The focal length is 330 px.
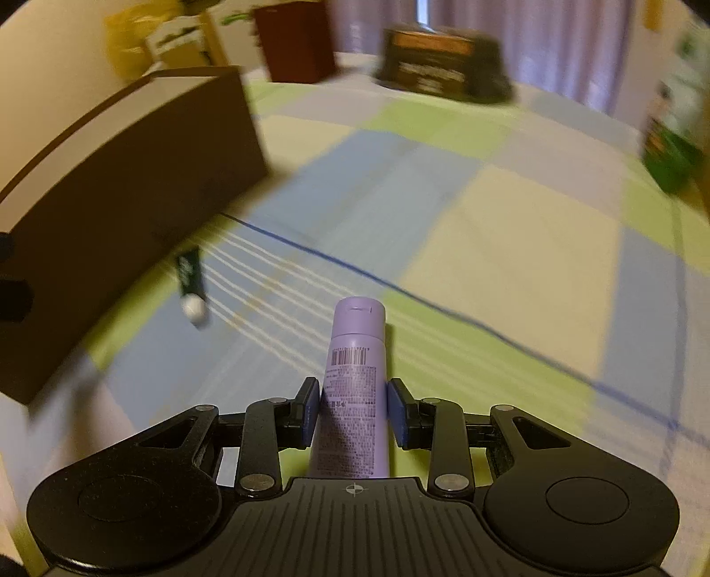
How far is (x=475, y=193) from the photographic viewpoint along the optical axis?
255mm

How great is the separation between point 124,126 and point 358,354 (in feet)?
1.483

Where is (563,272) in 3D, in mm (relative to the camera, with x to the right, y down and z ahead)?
(150, -25, 205)

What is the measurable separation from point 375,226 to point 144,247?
194mm

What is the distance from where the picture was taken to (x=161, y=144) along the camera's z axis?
0.655ft

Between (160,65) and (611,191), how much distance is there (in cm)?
128.0

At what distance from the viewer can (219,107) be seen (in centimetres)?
21.7

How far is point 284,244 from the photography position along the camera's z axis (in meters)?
0.246

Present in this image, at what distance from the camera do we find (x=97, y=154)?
0.530ft

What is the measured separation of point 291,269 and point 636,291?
0.266 metres

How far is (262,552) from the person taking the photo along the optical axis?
39mm

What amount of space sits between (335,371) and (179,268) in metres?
0.176

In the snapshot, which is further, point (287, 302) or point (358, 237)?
point (358, 237)

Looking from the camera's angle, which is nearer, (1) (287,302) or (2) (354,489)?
(2) (354,489)

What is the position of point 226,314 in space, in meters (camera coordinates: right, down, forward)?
(-0.089, 0.005, 0.217)

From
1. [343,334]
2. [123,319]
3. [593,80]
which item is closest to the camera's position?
[343,334]

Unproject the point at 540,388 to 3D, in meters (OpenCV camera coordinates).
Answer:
(0.106, 0.047, 0.165)

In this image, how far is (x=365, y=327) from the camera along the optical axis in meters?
0.146

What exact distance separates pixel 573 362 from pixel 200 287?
26.0 centimetres

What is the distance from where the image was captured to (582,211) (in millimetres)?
235

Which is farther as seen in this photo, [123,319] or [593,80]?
[593,80]

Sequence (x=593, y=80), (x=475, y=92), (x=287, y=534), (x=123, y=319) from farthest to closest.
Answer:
1. (x=593, y=80)
2. (x=475, y=92)
3. (x=123, y=319)
4. (x=287, y=534)

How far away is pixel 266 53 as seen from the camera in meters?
0.407
